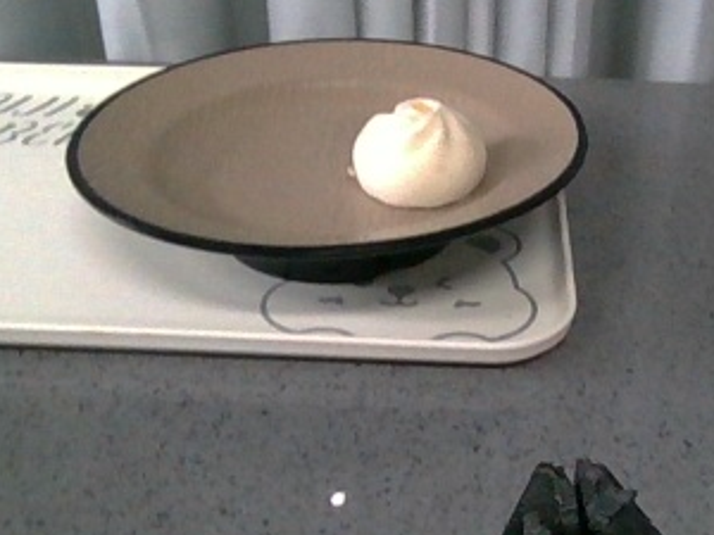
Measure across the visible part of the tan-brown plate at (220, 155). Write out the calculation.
Real span ≈ 21.4 cm
Edges: (67, 160), (581, 160)
Apparent span = 581 - 67 = 514 px
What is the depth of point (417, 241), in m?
0.361
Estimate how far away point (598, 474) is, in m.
0.096
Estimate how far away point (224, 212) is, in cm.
40.3
